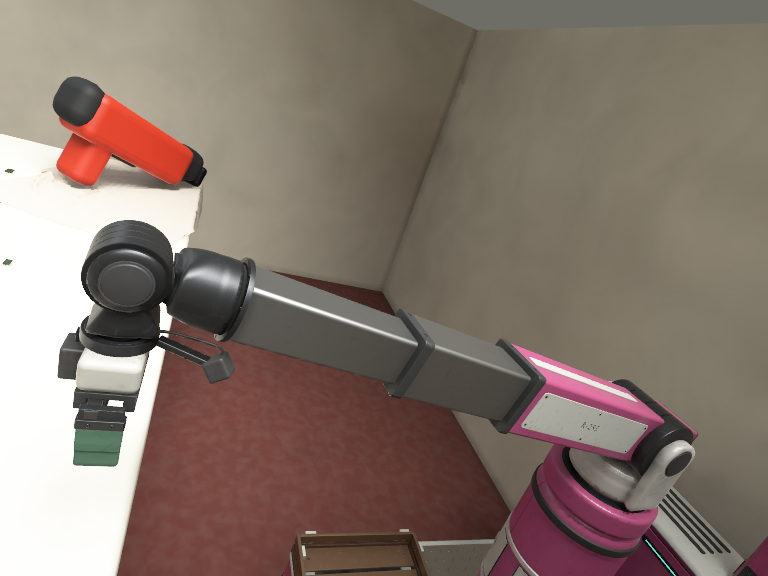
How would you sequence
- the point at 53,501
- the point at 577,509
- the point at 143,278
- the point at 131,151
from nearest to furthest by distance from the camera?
the point at 143,278, the point at 53,501, the point at 577,509, the point at 131,151

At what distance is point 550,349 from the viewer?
6.226 ft

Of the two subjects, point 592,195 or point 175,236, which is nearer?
point 175,236

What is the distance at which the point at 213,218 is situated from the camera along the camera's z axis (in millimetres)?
3026

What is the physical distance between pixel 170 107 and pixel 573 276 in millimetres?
2322

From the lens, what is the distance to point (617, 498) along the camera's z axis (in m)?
0.897

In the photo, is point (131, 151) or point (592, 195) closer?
point (131, 151)

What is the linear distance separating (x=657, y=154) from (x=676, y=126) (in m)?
0.098

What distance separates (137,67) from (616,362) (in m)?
2.720

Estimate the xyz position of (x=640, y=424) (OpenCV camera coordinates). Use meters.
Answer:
(0.443, 0.236, 0.823)

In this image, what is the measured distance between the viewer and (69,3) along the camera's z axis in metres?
2.363

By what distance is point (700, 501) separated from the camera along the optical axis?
4.221ft

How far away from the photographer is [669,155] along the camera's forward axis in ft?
5.122

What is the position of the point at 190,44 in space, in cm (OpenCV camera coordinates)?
(-104.6, -131.6, 257.6)

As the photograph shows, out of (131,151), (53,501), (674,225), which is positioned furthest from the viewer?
(131,151)

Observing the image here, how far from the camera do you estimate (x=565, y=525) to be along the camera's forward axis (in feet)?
3.007

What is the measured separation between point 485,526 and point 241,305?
67.44 inches

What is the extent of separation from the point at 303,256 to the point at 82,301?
7.488 ft

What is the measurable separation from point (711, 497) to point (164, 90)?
2992 mm

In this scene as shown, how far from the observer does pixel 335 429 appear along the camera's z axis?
6.692 ft

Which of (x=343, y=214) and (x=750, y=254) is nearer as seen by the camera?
(x=750, y=254)

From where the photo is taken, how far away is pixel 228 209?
3025 mm

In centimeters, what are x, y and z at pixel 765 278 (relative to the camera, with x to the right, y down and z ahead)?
(99.1, -2.5, 123.8)
